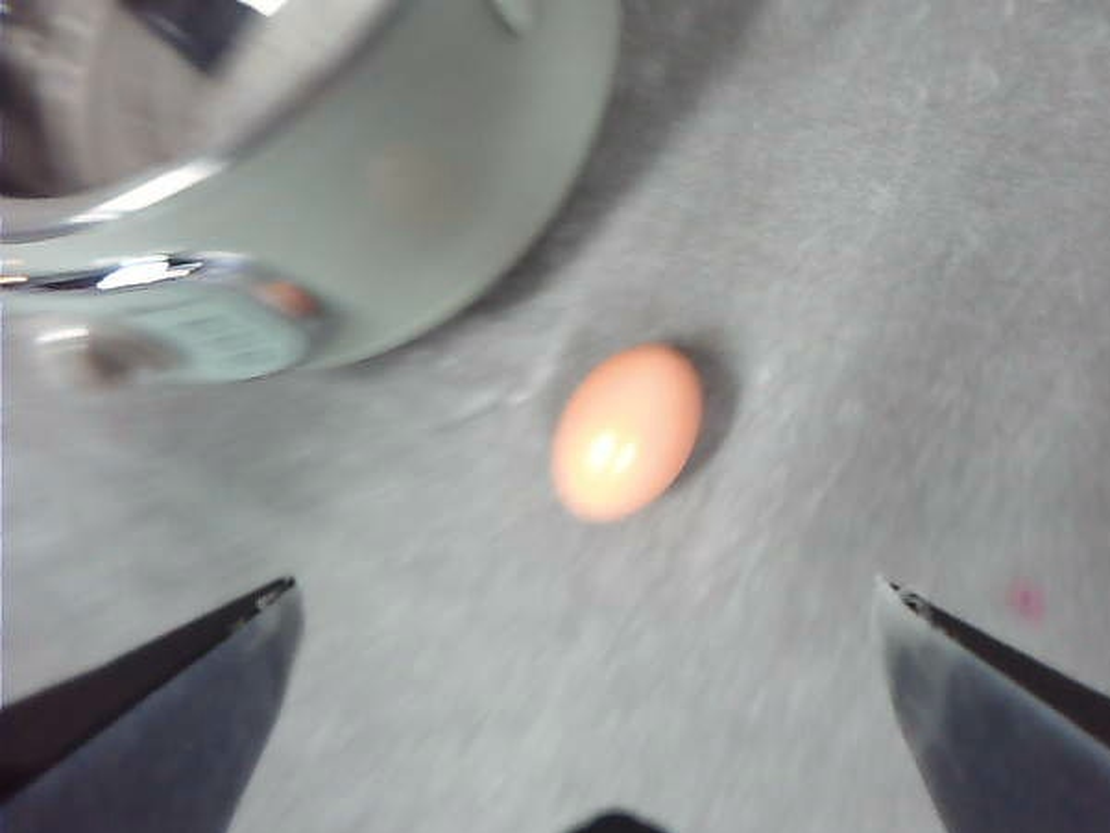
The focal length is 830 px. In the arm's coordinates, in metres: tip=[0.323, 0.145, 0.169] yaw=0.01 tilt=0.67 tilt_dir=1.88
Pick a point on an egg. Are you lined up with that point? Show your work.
Egg: pixel (628, 431)
Where the gripper would land if lowered straight down: (702, 634)
Gap right in the image ≈ -0.017 m
Gap up in the image ≈ 0.061 m
Image right, in the arm's axes = (cos(yaw), sin(yaw)) = (cos(0.01), sin(0.01)) = (1.000, 0.010)
Image up, in the arm's axes = (-sin(yaw), cos(yaw)) = (-0.010, 1.000)
Move = gap right × image right + gap up × image up = -0.017 × (1.000, 0.010) + 0.061 × (-0.010, 1.000) = (-0.018, 0.061) m
Target = tip + move = (0.323, 0.145) + (-0.018, 0.061) = (0.305, 0.206) m
Length of the move = √((-0.018)² + 0.061²) = 0.064 m
Lined up (within 0.02 m)? 0.064 ≥ 0.02, so no
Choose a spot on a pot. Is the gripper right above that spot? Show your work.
Pot: pixel (427, 205)
Where the gripper would land if lowered straight down: (702, 634)
Gap right in the image ≈ -0.068 m
Gap up in the image ≈ 0.118 m
Image right, in the arm's axes = (cos(yaw), sin(yaw)) = (cos(0.01), sin(0.01)) = (1.000, 0.010)
Image up, in the arm's axes = (-sin(yaw), cos(yaw)) = (-0.010, 1.000)
Move = gap right × image right + gap up × image up = -0.068 × (1.000, 0.010) + 0.118 × (-0.010, 1.000) = (-0.069, 0.117) m
Target = tip + move = (0.323, 0.145) + (-0.069, 0.117) = (0.254, 0.262) m
Length of the move = √((-0.069)² + 0.117²) = 0.136 m
Lined up (within 0.02 m)? 0.136 ≥ 0.02, so no
